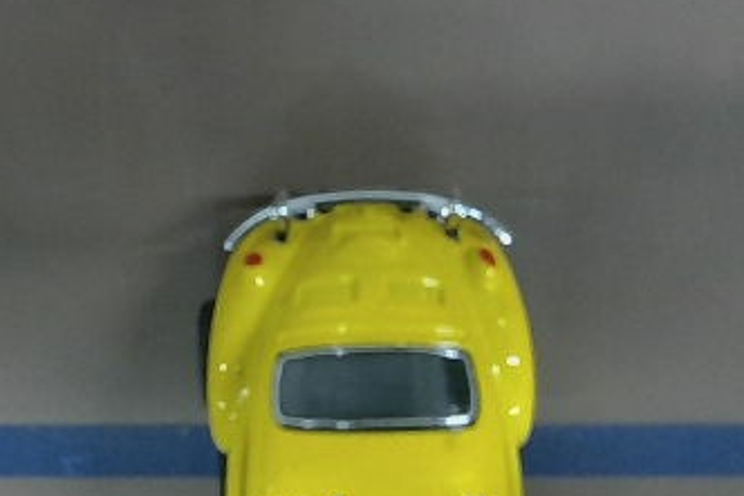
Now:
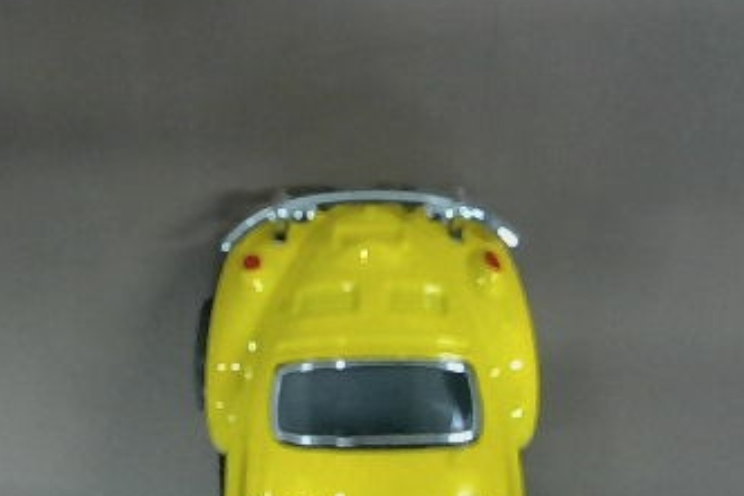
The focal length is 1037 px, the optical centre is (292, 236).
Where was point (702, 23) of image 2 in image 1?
out of view
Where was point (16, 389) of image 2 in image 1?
[56, 259]
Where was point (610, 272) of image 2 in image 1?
[649, 117]
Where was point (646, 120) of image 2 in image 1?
out of view
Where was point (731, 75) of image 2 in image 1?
out of view
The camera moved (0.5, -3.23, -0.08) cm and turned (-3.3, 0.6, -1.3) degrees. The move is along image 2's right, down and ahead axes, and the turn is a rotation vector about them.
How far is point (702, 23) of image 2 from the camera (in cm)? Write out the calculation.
Match in image 1: out of view, so can't triangulate
Depth by eye ~ 14.9 cm
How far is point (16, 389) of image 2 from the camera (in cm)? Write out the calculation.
Match in image 1: (56, 259)
Lens distortion: small
Without the rotation = (56, 259) rotated by (3.3, -0.6, 1.3) degrees = (45, 194)
Parallax in y = 194 - 389 = -195 px
Pixels from centre = 194 - 236 = -42 px
Depth = (focal length * move down - pixels from centre * move ahead) / parallax = (1037 * (-3.23) - (-42) * (-0.08)) / (-195) = (-3349.51 - 3.36) / (-195) = -3352.87 / (-195) = 17.2 cm
